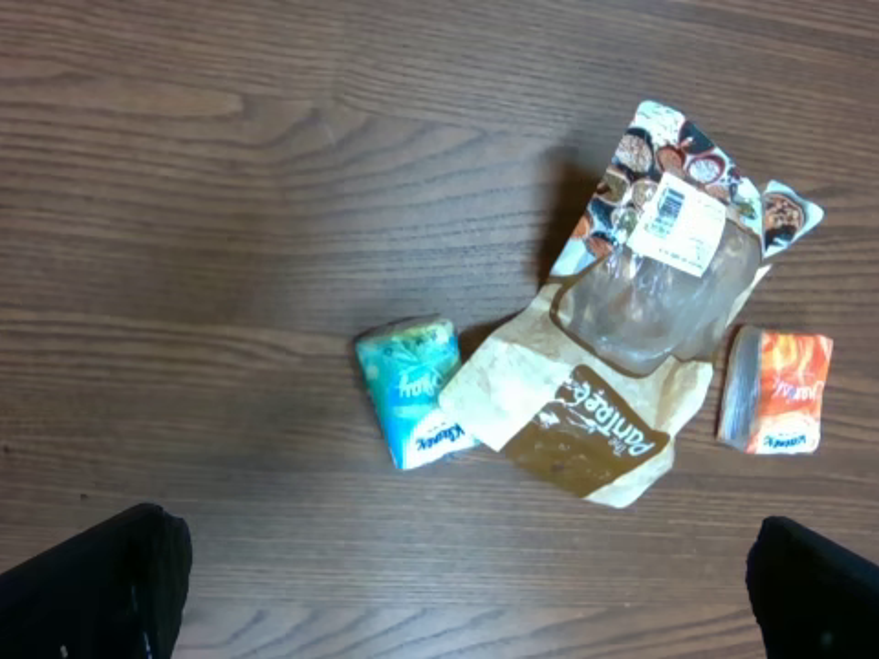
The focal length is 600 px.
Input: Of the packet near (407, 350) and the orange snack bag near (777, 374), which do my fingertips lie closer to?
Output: packet
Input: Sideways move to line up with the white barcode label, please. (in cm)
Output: 10.5 right
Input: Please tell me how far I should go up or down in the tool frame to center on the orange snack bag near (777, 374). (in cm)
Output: 10.4 down
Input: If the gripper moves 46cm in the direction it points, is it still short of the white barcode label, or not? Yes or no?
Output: No.
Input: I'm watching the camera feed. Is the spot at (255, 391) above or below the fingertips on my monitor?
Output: Above.
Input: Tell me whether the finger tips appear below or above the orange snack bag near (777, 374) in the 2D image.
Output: Below.
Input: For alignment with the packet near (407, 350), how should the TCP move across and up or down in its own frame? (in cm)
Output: 3.0 left and 7.3 down
